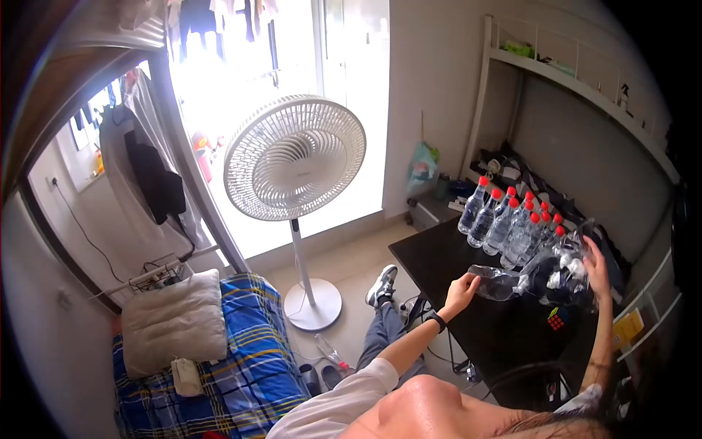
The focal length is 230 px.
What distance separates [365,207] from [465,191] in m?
0.870

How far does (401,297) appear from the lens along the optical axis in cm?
127.2

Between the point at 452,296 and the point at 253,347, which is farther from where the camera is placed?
the point at 253,347

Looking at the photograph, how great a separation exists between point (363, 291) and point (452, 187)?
1.076 meters

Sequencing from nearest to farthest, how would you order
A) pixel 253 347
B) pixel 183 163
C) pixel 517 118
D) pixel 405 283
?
pixel 183 163, pixel 253 347, pixel 405 283, pixel 517 118

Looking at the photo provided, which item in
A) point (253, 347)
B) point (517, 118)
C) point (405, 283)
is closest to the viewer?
point (253, 347)

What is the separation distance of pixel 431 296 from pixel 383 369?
1.019 feet

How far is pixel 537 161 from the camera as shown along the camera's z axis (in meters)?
1.563

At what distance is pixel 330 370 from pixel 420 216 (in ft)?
3.926

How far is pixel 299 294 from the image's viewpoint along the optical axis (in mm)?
1245

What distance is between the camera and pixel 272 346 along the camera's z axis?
72.1cm

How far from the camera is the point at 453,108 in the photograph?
4.111 ft

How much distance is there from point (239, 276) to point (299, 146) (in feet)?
2.118

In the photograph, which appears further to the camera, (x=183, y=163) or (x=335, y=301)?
(x=335, y=301)

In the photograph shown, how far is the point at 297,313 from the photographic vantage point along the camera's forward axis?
1307 millimetres

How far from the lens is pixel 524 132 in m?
1.616

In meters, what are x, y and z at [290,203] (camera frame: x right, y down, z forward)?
(-0.155, -0.087, 0.637)

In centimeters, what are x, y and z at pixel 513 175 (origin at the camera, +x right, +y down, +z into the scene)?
(138.2, -47.6, 142.1)

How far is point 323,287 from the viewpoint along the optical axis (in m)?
1.402

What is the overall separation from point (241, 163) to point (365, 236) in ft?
4.403

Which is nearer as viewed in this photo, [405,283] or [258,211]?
[258,211]

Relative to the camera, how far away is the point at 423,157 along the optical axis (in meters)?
1.418

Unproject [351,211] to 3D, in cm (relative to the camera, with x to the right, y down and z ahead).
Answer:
(5.3, -16.4, 168.1)
